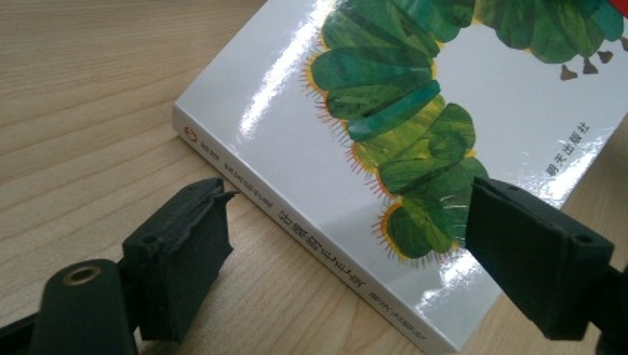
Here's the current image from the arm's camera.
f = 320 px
(1) Is the gap between the camera and the surface at column 245, row 249 smaller than 6.3 centimeters?
Solution: no
(2) Tell me how far into the scene the surface at column 554, row 107 sits, measured from the camera.
Solution: approx. 14.1 centimeters
(3) How much further from the lens than the surface at column 142, row 280 is the surface at column 507, row 324?
Solution: approx. 8.3 centimeters
(4) Calculate the distance from the surface at column 554, row 107 to the surface at column 550, row 241.
Solution: approx. 10.8 centimeters
(5) The surface at column 273, row 150 is how far from the camera?
Solution: approx. 12.2 centimeters
